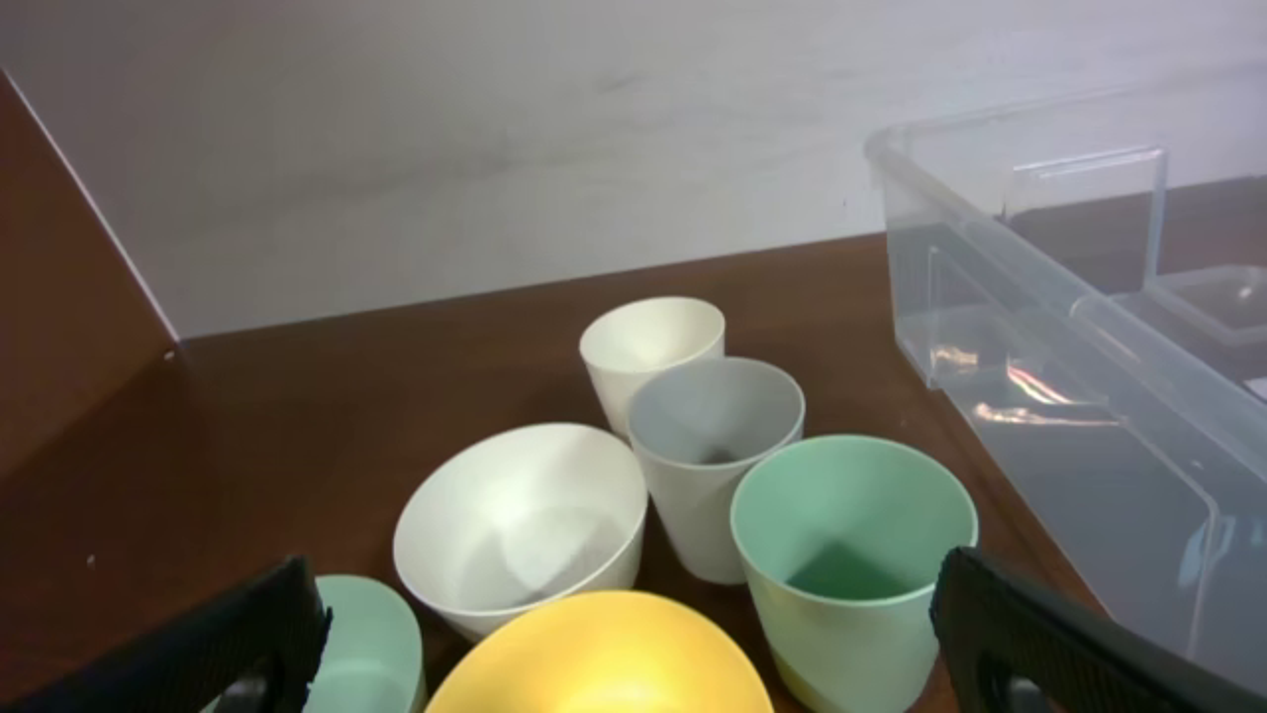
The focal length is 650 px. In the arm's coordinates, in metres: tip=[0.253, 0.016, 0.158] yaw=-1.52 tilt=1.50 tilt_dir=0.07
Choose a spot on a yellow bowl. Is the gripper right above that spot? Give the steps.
Yellow bowl: pixel (614, 652)
Going straight down, the gripper lands: below the image
Error right in the image ≈ -0.033 m
Error up in the image ≈ 0.089 m
Image right, in the arm's axes = (cos(yaw), sin(yaw)) = (cos(-1.52), sin(-1.52)) = (0.051, -0.999)
Image up, in the arm's axes = (-sin(yaw), cos(yaw)) = (0.999, 0.051)
Move = error right * image right + error up * image up = -0.033 * (0.051, -0.999) + 0.089 * (0.999, 0.051) = (0.087, 0.038) m
Target = tip + move = (0.253, 0.016) + (0.087, 0.038) = (0.340, 0.054) m
Length of the move = sqrt(0.087^2 + 0.038^2) = 0.095 m
Lined up (within 0.02 m)? 0.095 >= 0.02, so no
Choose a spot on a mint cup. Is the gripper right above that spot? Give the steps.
Mint cup: pixel (852, 511)
Going straight down, the gripper lands: below the image
Error right in the image ≈ 0.066 m
Error up in the image ≈ 0.124 m
Image right, in the arm's axes = (cos(yaw), sin(yaw)) = (cos(-1.52), sin(-1.52)) = (0.051, -0.999)
Image up, in the arm's axes = (-sin(yaw), cos(yaw)) = (0.999, 0.051)
Move = error right * image right + error up * image up = 0.066 * (0.051, -0.999) + 0.124 * (0.999, 0.051) = (0.127, -0.060) m
Target = tip + move = (0.253, 0.016) + (0.127, -0.060) = (0.380, -0.044) m
Length of the move = sqrt(0.127^2 + (-0.060)^2) = 0.140 m
Lined up (within 0.02 m)? 0.140 >= 0.02, so no
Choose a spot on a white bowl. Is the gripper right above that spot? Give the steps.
White bowl: pixel (525, 515)
Going straight down, the gripper lands: below the image
Error right in the image ≈ -0.091 m
Error up in the image ≈ 0.198 m
Image right, in the arm's axes = (cos(yaw), sin(yaw)) = (cos(-1.52), sin(-1.52)) = (0.051, -0.999)
Image up, in the arm's axes = (-sin(yaw), cos(yaw)) = (0.999, 0.051)
Move = error right * image right + error up * image up = -0.091 * (0.051, -0.999) + 0.198 * (0.999, 0.051) = (0.193, 0.101) m
Target = tip + move = (0.253, 0.016) + (0.193, 0.101) = (0.446, 0.117) m
Length of the move = sqrt(0.193^2 + 0.101^2) = 0.218 m
Lined up (within 0.02 m)? 0.218 >= 0.02, so no
